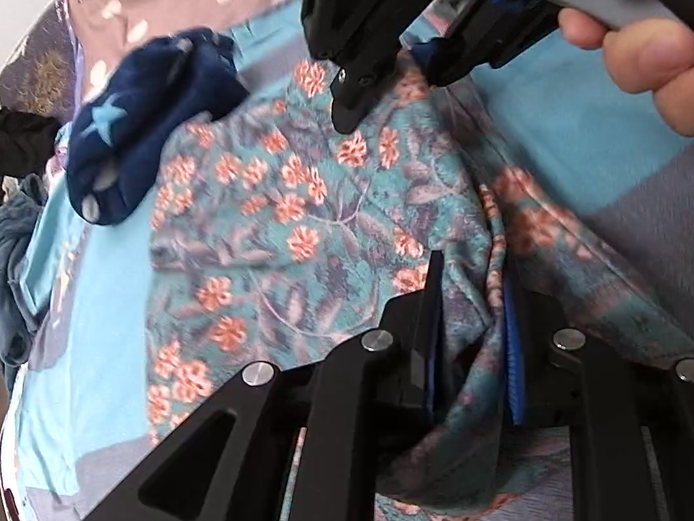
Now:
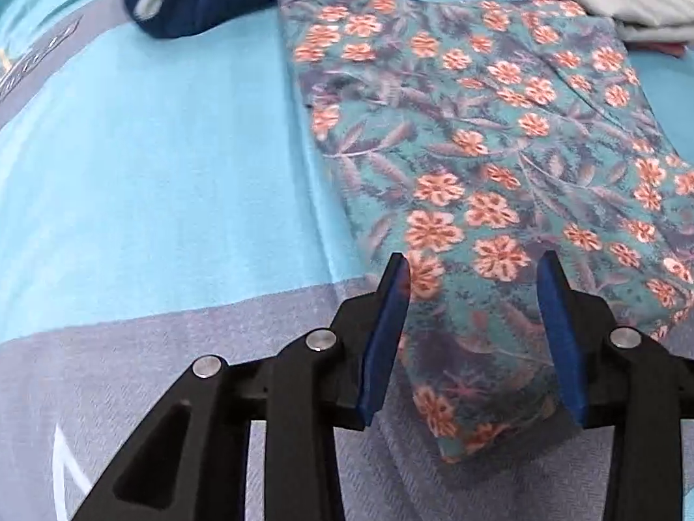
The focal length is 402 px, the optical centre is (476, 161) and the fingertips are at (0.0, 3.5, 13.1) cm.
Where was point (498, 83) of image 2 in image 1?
[283, 191]
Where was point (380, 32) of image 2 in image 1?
[194, 173]
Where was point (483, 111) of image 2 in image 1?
[254, 241]
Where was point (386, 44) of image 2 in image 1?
[199, 182]
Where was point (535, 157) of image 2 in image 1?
[276, 298]
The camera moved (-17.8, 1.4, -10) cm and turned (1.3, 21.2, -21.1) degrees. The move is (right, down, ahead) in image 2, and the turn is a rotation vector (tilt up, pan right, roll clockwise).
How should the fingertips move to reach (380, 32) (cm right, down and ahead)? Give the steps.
Same point in image 1: (194, 173)
Lens distortion: too large to triangulate
Depth ≈ 24.4 cm
Right of the camera ≈ -6.2 cm
Down from the camera ≈ -8.3 cm
Offset = (right, down, depth) − fingertips = (-6.2, -8.3, 24.4) − (0.0, 3.5, 13.1) = (-6.2, -11.8, 11.3) cm
If I closed now, would that point be between the fingertips? no
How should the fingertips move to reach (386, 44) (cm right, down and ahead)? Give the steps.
Same point in image 1: (199, 182)
Lens distortion: too large to triangulate
Depth ≈ 24.0 cm
Right of the camera ≈ -5.6 cm
Down from the camera ≈ -7.4 cm
Offset = (right, down, depth) − fingertips = (-5.6, -7.4, 24.0) − (0.0, 3.5, 13.1) = (-5.6, -10.9, 10.9) cm
If I closed now, would that point be between the fingertips? no
